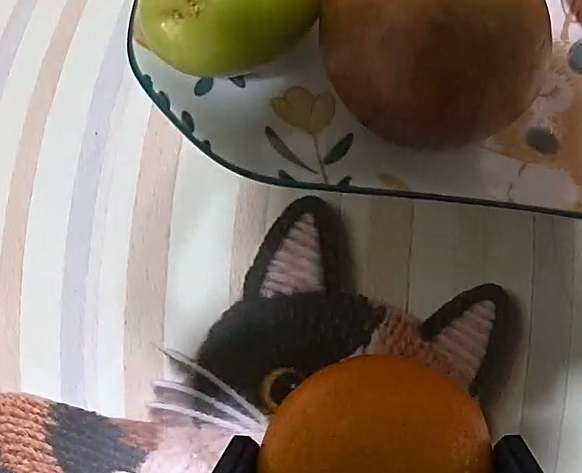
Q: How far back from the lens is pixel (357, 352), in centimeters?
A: 13.9 centimeters
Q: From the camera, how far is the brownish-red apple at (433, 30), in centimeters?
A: 8.9 centimeters
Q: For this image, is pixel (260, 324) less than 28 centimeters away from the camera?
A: Yep
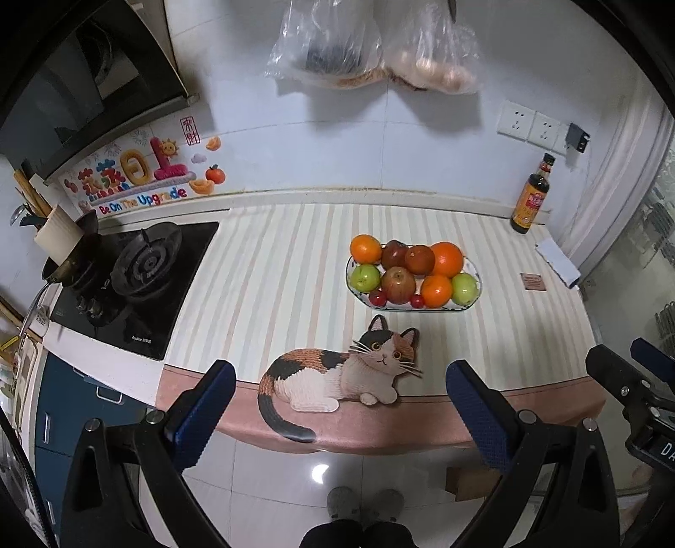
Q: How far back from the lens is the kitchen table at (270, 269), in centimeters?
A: 55.1 centimeters
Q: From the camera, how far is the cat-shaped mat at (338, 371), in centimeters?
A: 42.0 centimeters
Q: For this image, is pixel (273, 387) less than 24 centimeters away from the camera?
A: Nope
